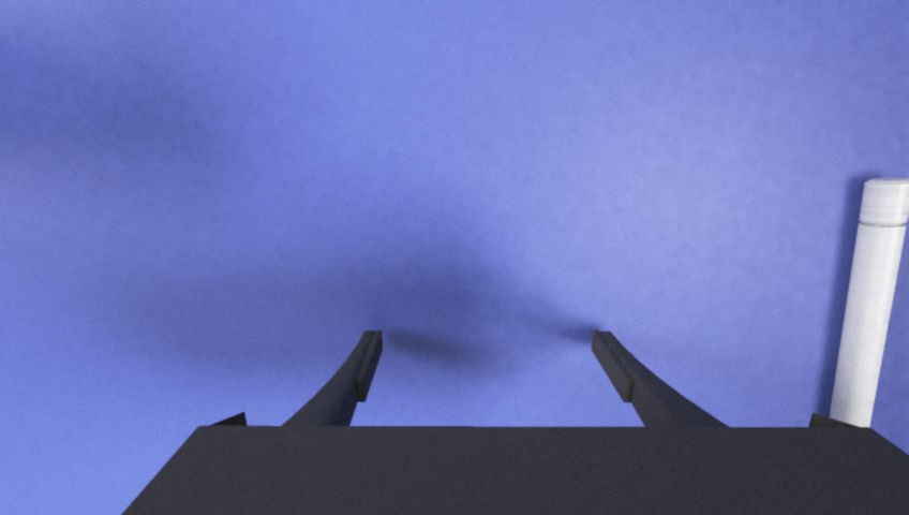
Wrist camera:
(1) Operator check: the pen left or right of TCP?
Solution: right
(2) How far should the hand move laterally to line up with the spot at pixel (198, 38)? A rough figure will do.
Solution: 0.08 metres to the left
(3) how far left right up down to get on the spot at pixel (584, 115)
A rough figure will do.
Solution: 0.03 metres to the right, then 0.07 metres up
(4) Where is the spot at pixel (419, 5) left-right relative to the gripper fingers, and how far? A rough figure will do.
Solution: 0.02 metres to the left
(5) Tell me the distance from the camera to the pen. A rough figure will do.
Solution: roughly 0.12 metres
